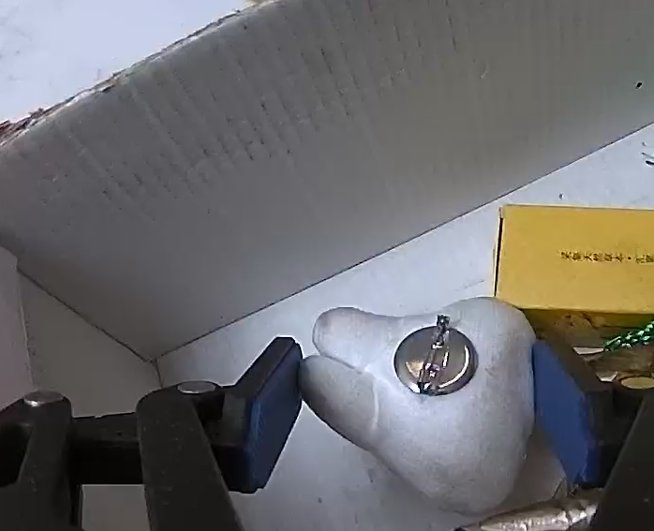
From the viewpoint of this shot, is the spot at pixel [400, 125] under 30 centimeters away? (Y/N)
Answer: Y
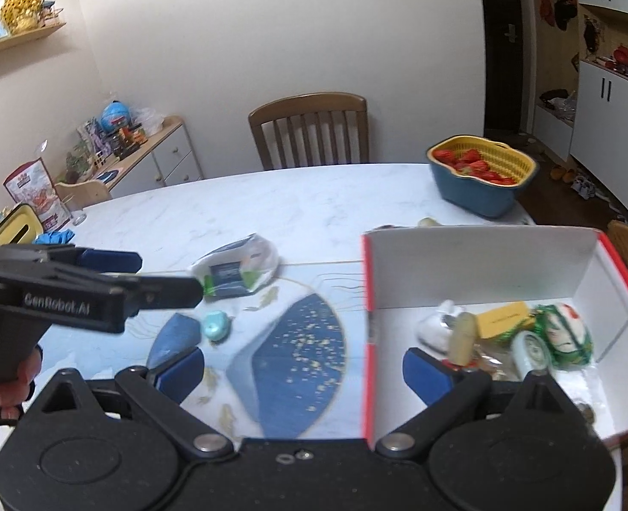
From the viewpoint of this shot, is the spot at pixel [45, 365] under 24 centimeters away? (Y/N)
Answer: N
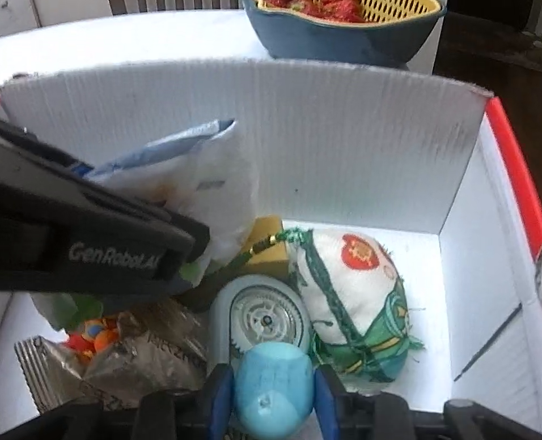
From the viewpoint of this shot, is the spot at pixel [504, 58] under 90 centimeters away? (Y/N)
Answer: N
